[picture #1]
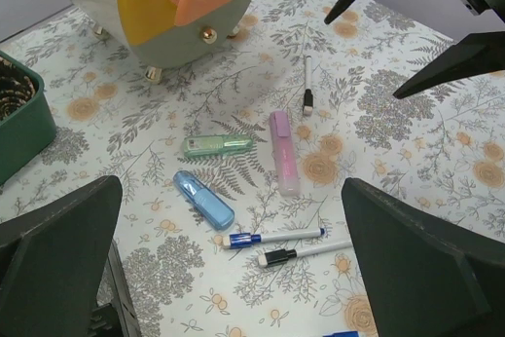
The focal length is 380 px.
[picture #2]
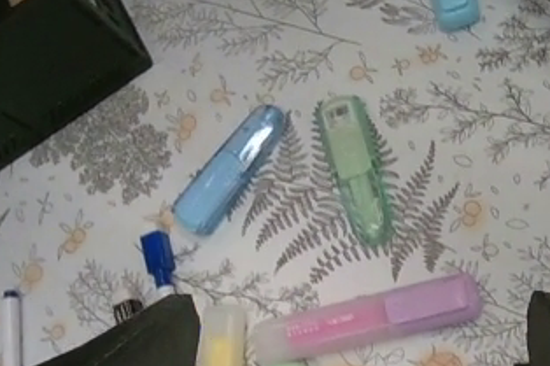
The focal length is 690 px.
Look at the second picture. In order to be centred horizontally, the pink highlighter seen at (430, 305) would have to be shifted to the left.
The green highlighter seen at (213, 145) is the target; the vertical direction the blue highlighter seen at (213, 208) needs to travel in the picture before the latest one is up.
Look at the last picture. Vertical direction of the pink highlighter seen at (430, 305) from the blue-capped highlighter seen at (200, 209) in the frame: down
